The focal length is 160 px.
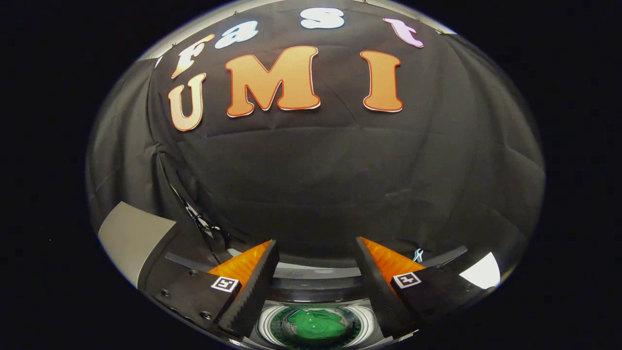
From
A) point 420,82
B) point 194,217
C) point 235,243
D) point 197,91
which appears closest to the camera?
point 420,82

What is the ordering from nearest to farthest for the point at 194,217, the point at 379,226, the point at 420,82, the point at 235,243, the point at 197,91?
the point at 420,82
the point at 197,91
the point at 379,226
the point at 194,217
the point at 235,243

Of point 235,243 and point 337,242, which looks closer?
point 337,242

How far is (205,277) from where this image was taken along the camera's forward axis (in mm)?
63

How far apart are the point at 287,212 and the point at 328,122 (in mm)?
520

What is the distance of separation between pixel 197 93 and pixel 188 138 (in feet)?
0.937

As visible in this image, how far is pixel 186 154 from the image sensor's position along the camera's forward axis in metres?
0.688

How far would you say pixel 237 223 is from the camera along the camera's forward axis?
94.2 cm

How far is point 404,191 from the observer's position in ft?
2.142

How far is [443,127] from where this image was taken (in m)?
0.471

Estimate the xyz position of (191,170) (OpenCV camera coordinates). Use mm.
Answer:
(-752, -79, 758)

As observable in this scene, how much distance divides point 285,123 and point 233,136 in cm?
24.1

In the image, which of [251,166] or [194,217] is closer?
[251,166]

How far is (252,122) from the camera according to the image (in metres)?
0.549

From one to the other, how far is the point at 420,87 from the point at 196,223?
5.348ft

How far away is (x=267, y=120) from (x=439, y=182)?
0.819 m

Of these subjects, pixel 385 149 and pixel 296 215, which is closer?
pixel 385 149

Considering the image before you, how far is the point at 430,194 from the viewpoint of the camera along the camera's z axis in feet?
2.065

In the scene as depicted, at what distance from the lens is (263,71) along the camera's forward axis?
43.5 cm

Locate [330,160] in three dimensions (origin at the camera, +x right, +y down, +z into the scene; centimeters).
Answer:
(6.0, -9.2, 60.3)

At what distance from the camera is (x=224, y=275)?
78 millimetres

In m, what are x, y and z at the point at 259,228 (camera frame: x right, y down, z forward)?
(-0.347, 0.336, 0.910)

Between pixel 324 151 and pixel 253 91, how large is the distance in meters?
0.392
